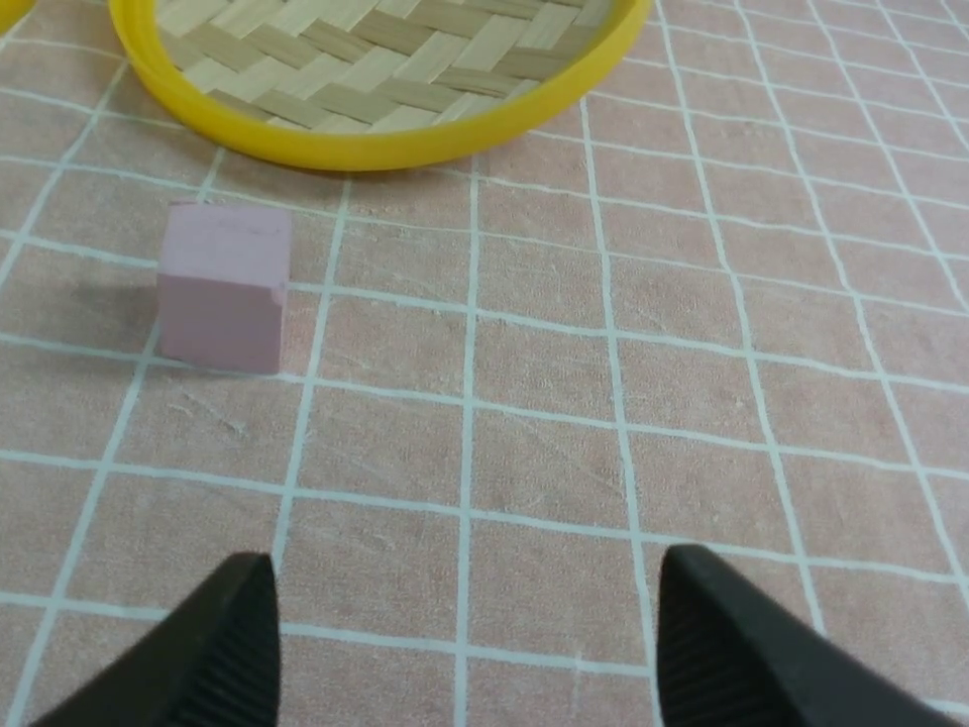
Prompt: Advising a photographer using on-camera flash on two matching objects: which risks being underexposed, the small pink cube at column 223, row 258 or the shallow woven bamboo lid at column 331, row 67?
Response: the shallow woven bamboo lid

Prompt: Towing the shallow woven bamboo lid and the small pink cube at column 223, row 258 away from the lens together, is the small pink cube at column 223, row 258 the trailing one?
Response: yes

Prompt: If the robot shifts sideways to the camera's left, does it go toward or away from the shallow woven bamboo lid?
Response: toward

